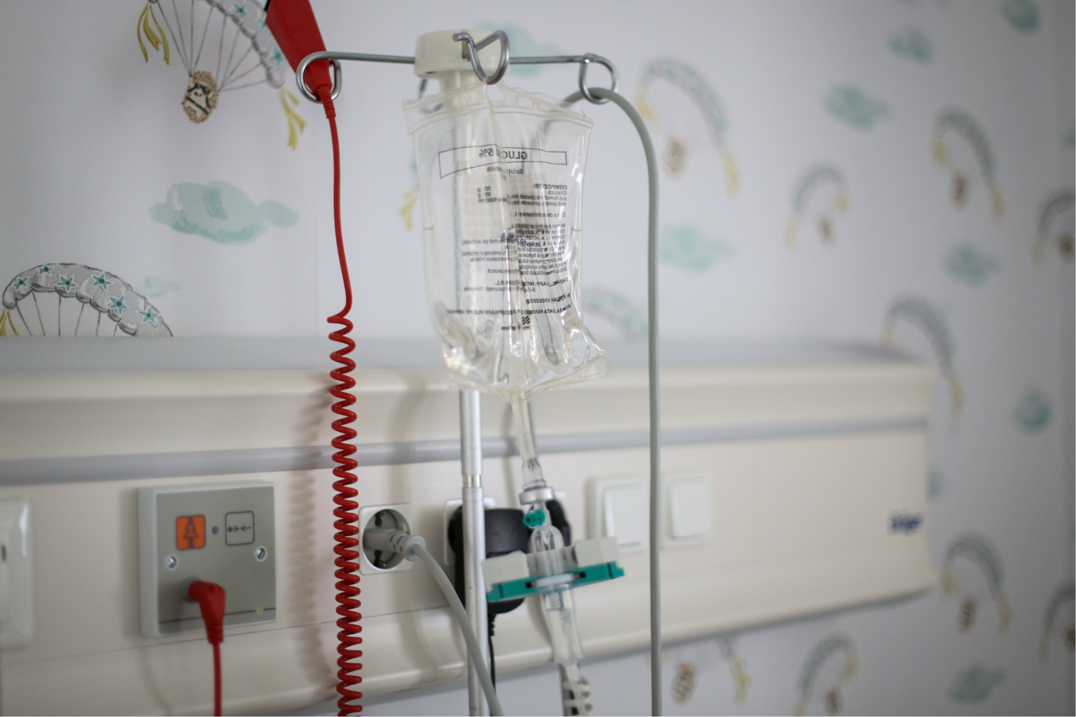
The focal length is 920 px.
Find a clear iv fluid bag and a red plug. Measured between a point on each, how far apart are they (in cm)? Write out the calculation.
Clear iv fluid bag: at (505, 237), depth ≈ 55.4 cm
Red plug: at (210, 608), depth ≈ 56.2 cm
Offset in the image plane ≈ 28.8 cm
Depth offset = 56.2 − 55.4 = 0.8 cm
Total distance = √(offset in the image plane² + depth offset²) = √(28.8² + 0.8²) = 28.8 cm
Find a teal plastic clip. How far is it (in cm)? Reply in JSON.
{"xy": [575, 583], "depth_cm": 54.4}
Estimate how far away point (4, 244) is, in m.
0.62
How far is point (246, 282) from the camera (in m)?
0.69
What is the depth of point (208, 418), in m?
0.60
